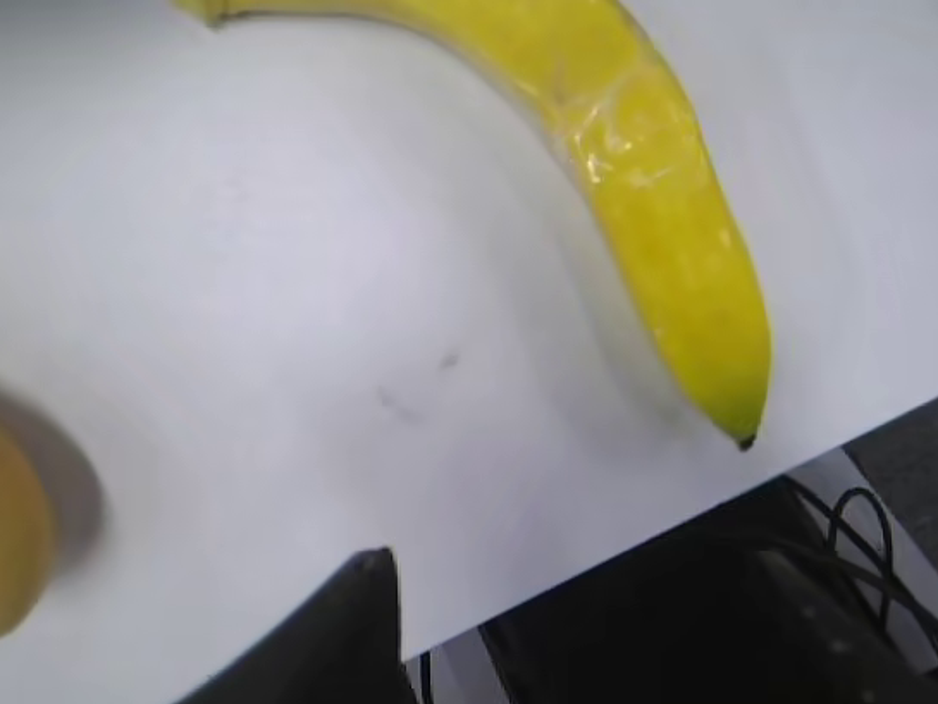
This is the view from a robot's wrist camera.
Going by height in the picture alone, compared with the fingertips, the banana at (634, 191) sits higher.
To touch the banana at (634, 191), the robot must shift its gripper 0.02 m right, 0.05 m up and 0.10 m forward.
